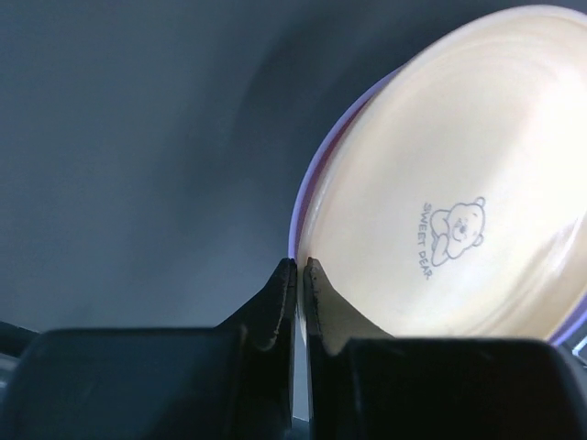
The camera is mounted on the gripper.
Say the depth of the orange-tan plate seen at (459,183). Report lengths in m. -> 0.178
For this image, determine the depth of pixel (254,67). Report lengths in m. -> 0.174
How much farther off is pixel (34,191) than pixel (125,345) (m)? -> 0.145
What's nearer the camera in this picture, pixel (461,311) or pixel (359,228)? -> pixel (359,228)
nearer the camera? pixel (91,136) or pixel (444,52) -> pixel (444,52)
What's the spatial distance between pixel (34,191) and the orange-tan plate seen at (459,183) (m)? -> 0.213
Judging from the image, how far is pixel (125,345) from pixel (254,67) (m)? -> 0.165
